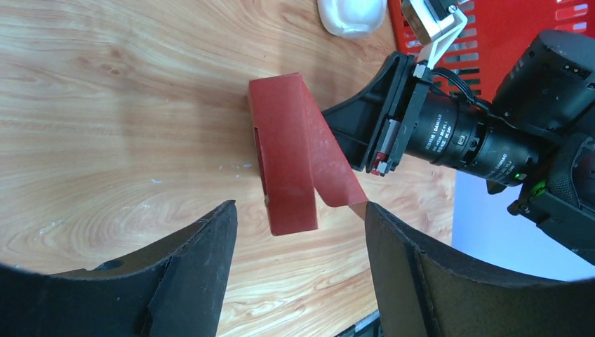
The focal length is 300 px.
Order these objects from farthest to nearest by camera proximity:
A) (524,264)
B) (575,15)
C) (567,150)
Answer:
(524,264)
(575,15)
(567,150)

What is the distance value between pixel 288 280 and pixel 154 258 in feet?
0.83

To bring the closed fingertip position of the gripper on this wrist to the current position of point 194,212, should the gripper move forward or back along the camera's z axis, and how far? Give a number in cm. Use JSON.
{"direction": "forward", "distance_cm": 8.4}

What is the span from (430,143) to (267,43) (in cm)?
16.8

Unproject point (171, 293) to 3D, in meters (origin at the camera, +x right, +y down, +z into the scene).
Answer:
(-0.032, 0.030, 0.074)

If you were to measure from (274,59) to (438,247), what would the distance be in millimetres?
241

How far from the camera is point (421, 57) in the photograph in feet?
0.79

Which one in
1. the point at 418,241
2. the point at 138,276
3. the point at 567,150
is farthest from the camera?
the point at 567,150

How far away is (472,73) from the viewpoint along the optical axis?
390 millimetres

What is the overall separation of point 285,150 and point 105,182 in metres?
0.12

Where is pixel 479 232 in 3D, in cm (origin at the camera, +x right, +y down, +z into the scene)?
(41.9, 14.6, 71.4)

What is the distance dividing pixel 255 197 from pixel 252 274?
2.82 inches

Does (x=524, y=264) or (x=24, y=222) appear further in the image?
(x=524, y=264)

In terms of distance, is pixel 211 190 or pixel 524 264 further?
pixel 524 264

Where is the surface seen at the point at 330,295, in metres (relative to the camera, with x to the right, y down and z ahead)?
(0.033, 0.150, 0.367)

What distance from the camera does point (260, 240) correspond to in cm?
28.4

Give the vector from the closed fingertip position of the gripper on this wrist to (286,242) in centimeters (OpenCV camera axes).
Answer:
(-1.5, 5.5, 16.0)

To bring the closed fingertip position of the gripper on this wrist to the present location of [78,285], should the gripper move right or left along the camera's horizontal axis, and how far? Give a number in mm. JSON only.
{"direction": "left", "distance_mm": 31}

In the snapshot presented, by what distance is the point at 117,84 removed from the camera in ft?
0.62

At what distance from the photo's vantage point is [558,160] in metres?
0.21

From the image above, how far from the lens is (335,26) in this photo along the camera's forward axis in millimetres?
303

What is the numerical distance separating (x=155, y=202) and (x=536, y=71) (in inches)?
10.72

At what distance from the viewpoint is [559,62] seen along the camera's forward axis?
0.18 m

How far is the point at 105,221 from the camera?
0.19m

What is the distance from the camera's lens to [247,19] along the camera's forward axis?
258 mm

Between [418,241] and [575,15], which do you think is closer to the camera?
[418,241]

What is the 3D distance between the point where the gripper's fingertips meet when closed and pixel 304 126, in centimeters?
4.5
